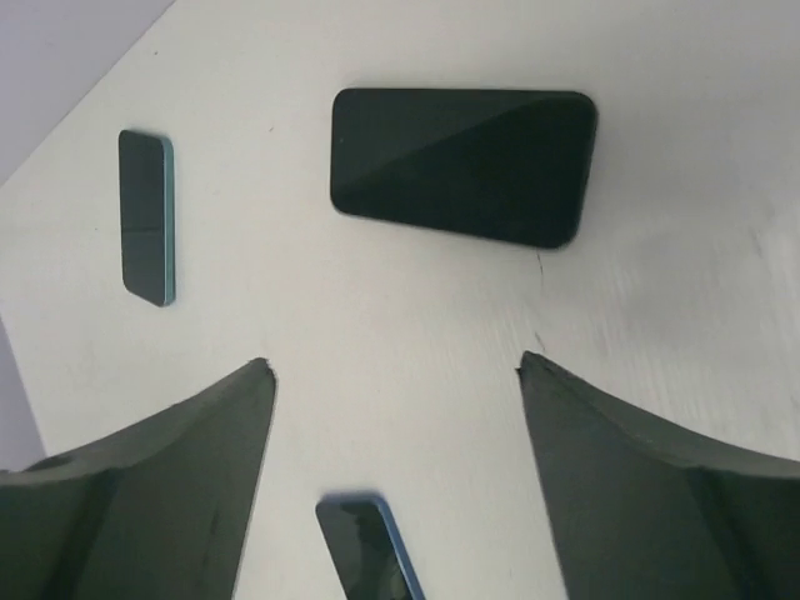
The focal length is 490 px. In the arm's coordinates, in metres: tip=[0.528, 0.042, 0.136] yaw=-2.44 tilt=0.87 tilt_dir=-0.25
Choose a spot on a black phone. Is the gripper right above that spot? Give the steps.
Black phone: pixel (463, 165)
Going straight down, the gripper lands at: (535, 299)
Error right in the picture ≈ -0.040 m
Error up in the picture ≈ 0.066 m
Picture right, in the arm's axes = (cos(yaw), sin(yaw)) = (cos(-2.44), sin(-2.44)) = (-0.764, -0.645)
Picture up, in the arm's axes = (-sin(yaw), cos(yaw)) = (0.645, -0.764)
Move = error right × picture right + error up × picture up = -0.040 × (-0.764, -0.645) + 0.066 × (0.645, -0.764) = (0.073, -0.025) m
New position = tip + move = (0.528, 0.042) + (0.073, -0.025) = (0.601, 0.017) m
Distance to move = √(0.073² + (-0.025)²) = 0.077 m
Lined up (within 0.02 m)? 0.077 ≥ 0.02, so no
